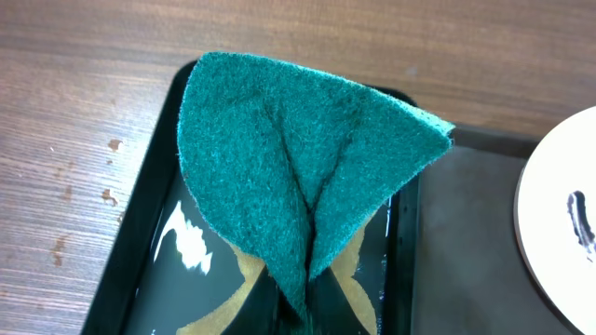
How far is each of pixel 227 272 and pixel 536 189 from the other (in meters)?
0.237

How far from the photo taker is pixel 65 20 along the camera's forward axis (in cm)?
29.4

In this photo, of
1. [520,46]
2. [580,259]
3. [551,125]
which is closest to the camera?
[580,259]

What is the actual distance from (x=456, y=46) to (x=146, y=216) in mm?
315

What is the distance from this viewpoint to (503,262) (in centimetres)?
22.5

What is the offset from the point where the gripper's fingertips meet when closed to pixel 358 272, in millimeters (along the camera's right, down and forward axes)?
(44, 42, 124)

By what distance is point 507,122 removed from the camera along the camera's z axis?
0.268 meters

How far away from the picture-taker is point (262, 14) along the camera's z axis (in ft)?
0.992

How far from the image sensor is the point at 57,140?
0.251 meters

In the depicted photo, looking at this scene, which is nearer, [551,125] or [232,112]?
[232,112]

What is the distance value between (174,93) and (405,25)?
0.232m

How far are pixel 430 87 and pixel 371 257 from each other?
167mm

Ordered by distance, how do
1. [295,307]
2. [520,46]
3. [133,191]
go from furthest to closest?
[520,46] > [133,191] > [295,307]

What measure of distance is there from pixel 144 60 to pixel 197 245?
0.595ft

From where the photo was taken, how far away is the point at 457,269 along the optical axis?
0.732 ft

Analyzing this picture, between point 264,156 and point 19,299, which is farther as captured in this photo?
point 19,299

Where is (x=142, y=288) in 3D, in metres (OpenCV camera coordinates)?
(-0.110, 0.085, 0.211)

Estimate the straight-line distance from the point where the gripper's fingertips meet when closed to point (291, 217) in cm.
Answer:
2.4

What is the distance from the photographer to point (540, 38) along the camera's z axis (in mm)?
301

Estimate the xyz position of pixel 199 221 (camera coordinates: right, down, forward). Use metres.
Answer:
(-0.074, 0.040, 0.228)

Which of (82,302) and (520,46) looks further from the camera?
(520,46)

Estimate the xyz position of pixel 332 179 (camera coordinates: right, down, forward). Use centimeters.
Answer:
(0.9, 0.3, 8.2)

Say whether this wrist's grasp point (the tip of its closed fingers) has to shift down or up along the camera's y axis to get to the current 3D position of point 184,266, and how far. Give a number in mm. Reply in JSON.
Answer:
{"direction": "down", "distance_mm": 37}

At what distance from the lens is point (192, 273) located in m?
0.216

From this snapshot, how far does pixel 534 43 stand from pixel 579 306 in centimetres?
24.3

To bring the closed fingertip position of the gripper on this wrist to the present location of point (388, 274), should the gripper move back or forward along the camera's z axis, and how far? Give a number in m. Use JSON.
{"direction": "forward", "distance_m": 0.119}

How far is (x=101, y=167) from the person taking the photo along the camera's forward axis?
24.4cm
